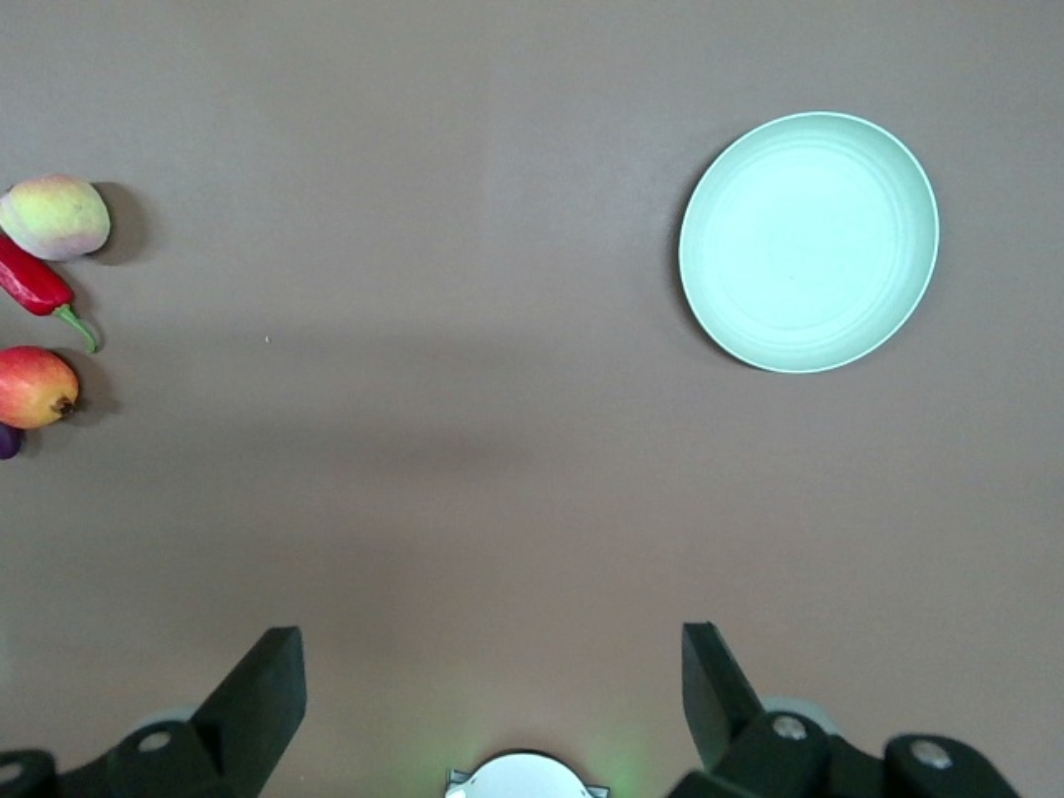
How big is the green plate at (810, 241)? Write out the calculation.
Physical size ≈ 22.8 cm
Opposite edges: (807, 113), (807, 373)
Size in the image = 373 - 113 = 260 px
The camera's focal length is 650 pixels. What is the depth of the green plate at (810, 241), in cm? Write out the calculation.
Distance from the camera = focal length * physical size / size in the image = 650 * 22.8 / 260 = 57.0 cm
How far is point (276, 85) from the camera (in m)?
0.582
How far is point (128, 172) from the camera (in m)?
0.607
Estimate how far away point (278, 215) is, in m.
0.609
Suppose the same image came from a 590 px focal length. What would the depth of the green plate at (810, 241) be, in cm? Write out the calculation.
Distance from the camera = focal length * physical size / size in the image = 590 * 22.8 / 260 = 51.7 cm
